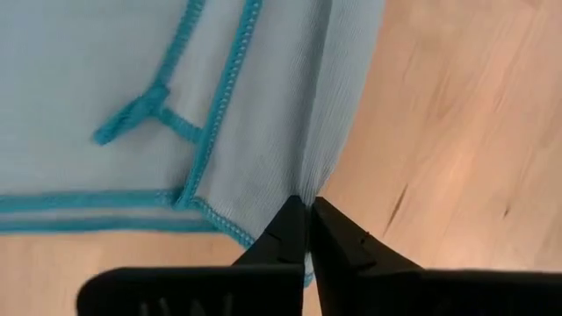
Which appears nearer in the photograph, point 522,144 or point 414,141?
point 414,141

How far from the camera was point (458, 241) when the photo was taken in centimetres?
17.9

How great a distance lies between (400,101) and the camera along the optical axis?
0.140 metres

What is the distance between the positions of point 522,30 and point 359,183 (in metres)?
0.117

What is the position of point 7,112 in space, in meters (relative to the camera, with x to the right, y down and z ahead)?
(-0.097, -0.017, 0.099)

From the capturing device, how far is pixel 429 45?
13.5cm

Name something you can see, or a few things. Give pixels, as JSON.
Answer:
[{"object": "towel", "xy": [302, 186]}]

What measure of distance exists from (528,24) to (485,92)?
40mm

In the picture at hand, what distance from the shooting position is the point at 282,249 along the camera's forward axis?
0.211 feet

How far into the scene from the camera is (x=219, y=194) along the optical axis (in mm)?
121

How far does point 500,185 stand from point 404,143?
0.082 m

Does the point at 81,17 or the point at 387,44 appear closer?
the point at 81,17

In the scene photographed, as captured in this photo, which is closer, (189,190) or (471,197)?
(189,190)

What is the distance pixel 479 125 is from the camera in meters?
0.157

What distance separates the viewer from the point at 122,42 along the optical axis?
4.01 inches

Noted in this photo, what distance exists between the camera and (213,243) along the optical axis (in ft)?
0.439

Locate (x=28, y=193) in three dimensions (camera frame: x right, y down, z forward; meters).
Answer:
(-0.097, 0.012, 0.107)

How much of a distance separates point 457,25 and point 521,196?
123 mm
